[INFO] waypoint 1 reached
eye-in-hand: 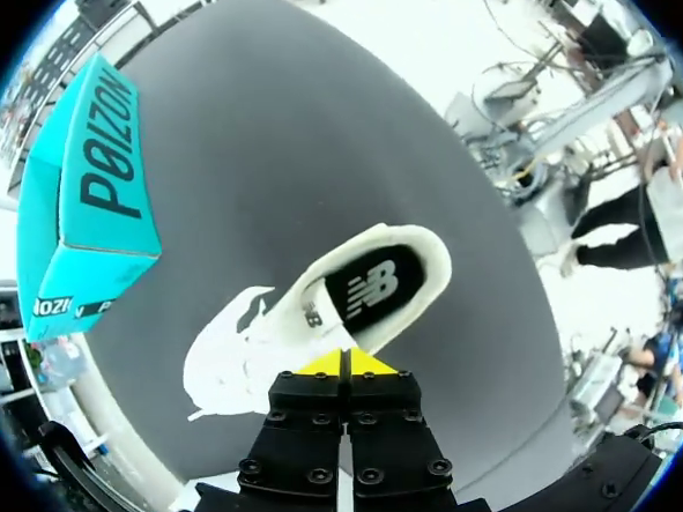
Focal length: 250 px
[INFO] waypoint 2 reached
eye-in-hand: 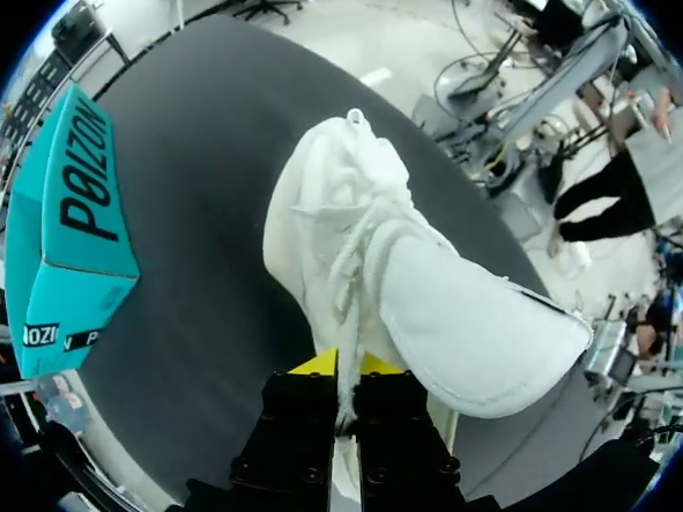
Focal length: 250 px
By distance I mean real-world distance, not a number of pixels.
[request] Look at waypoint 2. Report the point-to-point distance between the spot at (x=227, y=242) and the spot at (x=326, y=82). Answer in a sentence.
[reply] The distance separating the spot at (x=227, y=242) and the spot at (x=326, y=82) is roughly 26.2 centimetres.
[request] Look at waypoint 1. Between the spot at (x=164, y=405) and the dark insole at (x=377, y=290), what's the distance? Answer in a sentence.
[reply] The dark insole at (x=377, y=290) lies at a distance from the spot at (x=164, y=405) of about 35.1 centimetres.
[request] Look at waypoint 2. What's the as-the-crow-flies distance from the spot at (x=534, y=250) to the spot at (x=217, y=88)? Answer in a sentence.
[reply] A string stretched from the spot at (x=534, y=250) to the spot at (x=217, y=88) would measure 153.0 centimetres.
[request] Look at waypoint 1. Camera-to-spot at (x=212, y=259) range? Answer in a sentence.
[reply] The spot at (x=212, y=259) lies at roughly 25.3 centimetres from the camera.
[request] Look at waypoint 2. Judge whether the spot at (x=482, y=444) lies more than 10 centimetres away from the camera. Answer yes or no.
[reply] Yes.
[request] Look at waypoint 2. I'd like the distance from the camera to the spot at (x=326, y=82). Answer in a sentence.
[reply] Relative to the camera, the spot at (x=326, y=82) sits at a depth of 29.1 centimetres.
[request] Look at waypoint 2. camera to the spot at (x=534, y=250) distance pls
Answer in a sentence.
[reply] The camera is separated from the spot at (x=534, y=250) by 107.0 centimetres.
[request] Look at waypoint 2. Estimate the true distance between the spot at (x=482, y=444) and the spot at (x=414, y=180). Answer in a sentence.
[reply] As the crow flies, the spot at (x=482, y=444) to the spot at (x=414, y=180) is 37.1 centimetres.
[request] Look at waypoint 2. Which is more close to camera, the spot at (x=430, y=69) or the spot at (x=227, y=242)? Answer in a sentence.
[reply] For the spot at (x=430, y=69) versus the spot at (x=227, y=242), closer to the camera is the spot at (x=227, y=242).
